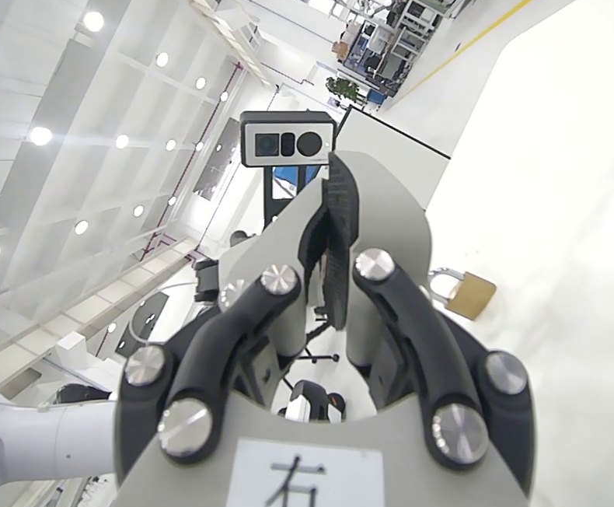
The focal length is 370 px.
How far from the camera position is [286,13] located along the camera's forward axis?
470.8 cm

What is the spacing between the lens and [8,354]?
478.2 cm

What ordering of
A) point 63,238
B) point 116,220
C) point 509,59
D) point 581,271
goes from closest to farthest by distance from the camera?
point 581,271, point 509,59, point 63,238, point 116,220

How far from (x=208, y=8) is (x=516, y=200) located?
5361 mm

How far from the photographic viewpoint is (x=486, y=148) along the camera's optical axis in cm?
49.2

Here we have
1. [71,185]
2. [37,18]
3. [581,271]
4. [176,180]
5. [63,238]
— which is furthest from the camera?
[176,180]

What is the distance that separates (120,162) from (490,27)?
4922 mm

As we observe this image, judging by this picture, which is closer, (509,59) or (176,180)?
(509,59)

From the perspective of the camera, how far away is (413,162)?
7.313 feet

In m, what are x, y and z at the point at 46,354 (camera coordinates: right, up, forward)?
(-3.309, -1.296, 5.020)

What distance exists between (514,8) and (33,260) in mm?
5879

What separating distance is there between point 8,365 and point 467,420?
5.985 meters

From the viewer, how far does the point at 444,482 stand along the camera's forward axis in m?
0.070

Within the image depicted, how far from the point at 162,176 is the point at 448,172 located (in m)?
6.145

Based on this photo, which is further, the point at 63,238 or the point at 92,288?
the point at 92,288

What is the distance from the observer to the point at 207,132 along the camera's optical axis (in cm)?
656.3

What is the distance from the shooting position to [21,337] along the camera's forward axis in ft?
16.809

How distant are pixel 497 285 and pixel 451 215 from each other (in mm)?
189

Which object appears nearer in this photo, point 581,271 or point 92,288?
point 581,271

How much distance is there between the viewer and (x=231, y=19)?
472.1 centimetres

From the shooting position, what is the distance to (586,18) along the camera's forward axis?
0.358 m

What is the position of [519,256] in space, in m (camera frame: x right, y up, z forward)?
(0.200, -0.002, 0.345)

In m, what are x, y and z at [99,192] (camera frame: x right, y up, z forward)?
(-2.862, 0.838, 5.168)
